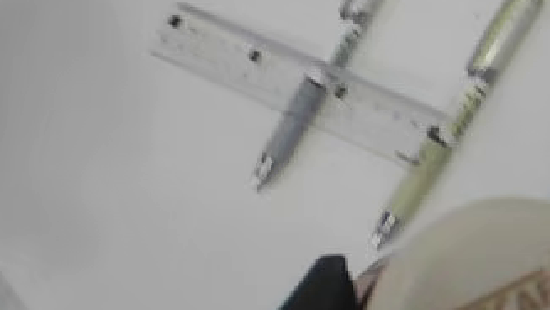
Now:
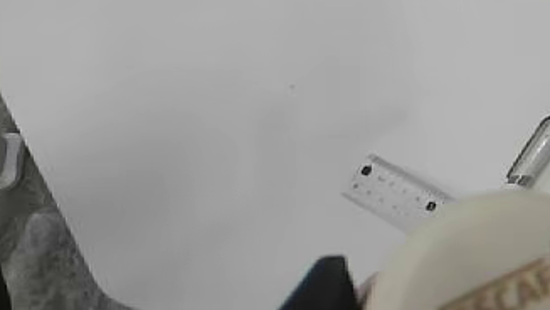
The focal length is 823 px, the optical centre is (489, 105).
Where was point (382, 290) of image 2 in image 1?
moved
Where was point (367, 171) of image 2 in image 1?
[175, 21]
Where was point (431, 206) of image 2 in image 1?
[255, 55]
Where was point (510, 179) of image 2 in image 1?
[346, 16]
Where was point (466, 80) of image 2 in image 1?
out of view
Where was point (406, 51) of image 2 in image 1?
out of view
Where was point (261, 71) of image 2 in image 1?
out of view
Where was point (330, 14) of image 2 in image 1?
out of view
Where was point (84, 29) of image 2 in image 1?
out of view
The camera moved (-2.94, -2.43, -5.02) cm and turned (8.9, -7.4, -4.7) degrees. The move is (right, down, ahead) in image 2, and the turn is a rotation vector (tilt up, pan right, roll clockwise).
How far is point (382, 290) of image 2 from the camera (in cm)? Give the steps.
Match in image 1: it moved, so can't triangulate
Estimated depth: about 8.9 cm
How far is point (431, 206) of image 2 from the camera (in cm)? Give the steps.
Match in image 1: (255, 55)
Lens distortion: small
Without the rotation = (255, 55) rotated by (-8.9, 7.4, 4.7) degrees = (366, 169)
Disparity in x = 366 - 431 = -65 px
Pixels from centre = 366 - 489 = -123 px
Depth = (focal length * move right - pixels from centre * move ahead) / disparity = (823 * (-2.94) - (-123) * (-5.02)) / (-65) = (-2419.62 - 617.46) / (-65) = -3037.08 / (-65) = 46.7 cm
